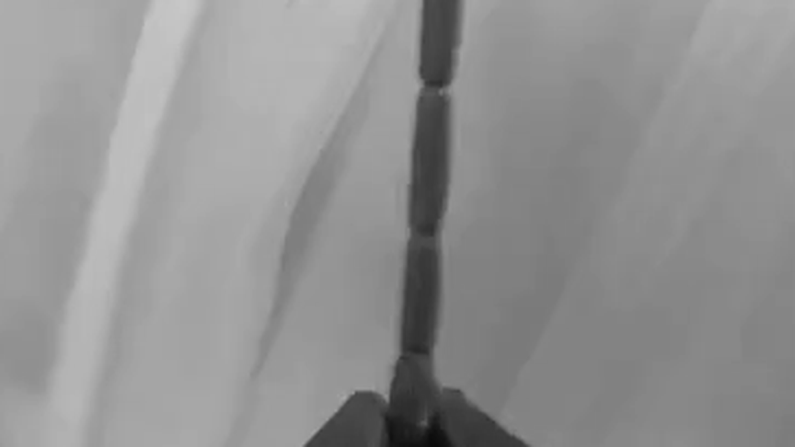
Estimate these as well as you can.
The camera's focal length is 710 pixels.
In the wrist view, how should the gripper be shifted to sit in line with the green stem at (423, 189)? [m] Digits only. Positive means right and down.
(0.006, -0.033)
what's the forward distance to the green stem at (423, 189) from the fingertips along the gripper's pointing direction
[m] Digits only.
0.024
